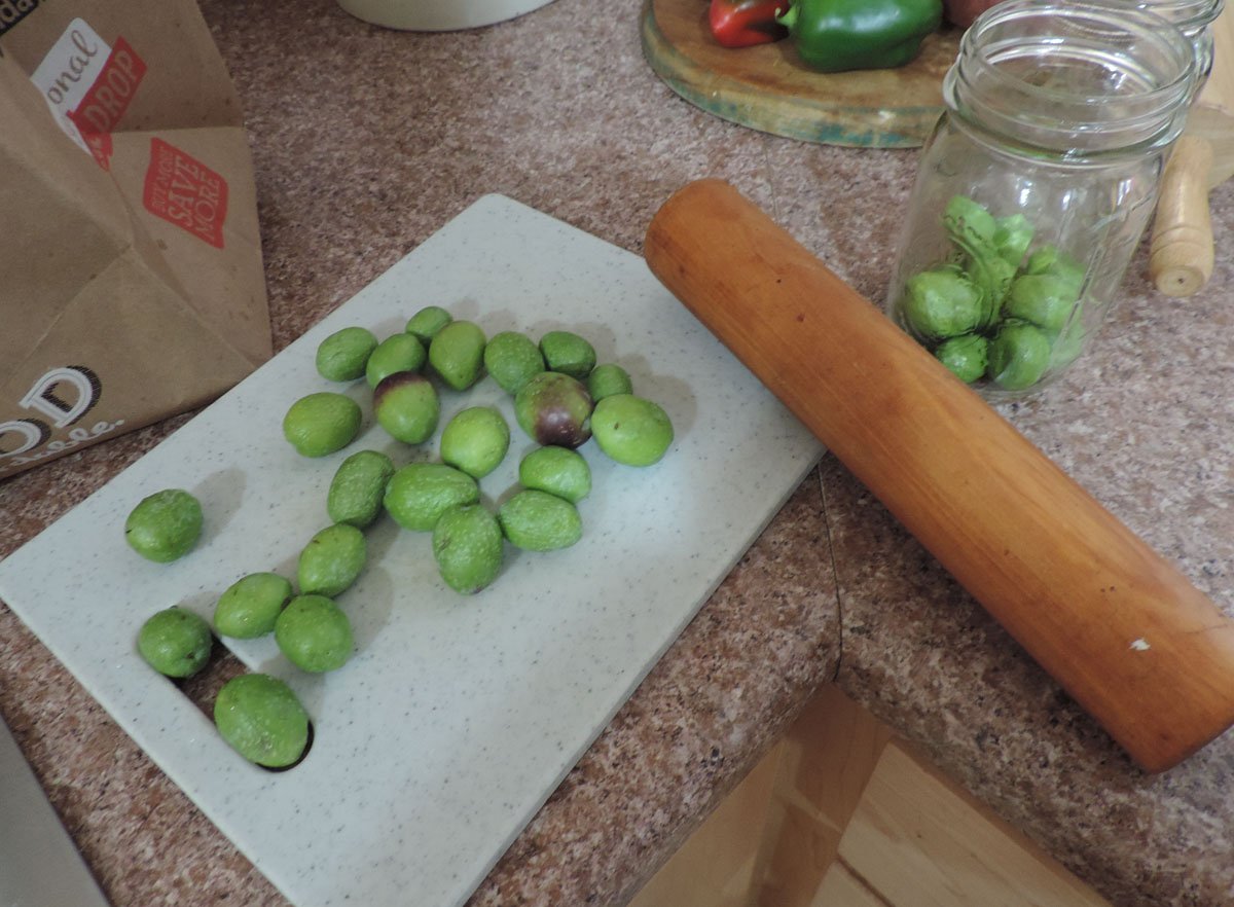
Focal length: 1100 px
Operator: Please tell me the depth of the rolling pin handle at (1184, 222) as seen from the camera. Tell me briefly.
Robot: Somewhere near 388 mm.
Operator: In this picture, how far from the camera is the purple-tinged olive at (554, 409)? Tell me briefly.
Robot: Approximately 360 mm.
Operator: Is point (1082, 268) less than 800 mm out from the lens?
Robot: Yep.
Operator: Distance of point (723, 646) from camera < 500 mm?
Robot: Yep.
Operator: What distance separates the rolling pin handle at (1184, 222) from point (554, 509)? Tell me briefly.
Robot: About 245 mm, straight-line.
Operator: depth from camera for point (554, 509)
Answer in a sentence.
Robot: It's 344 mm away.
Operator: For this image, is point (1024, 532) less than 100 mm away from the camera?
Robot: Nope.
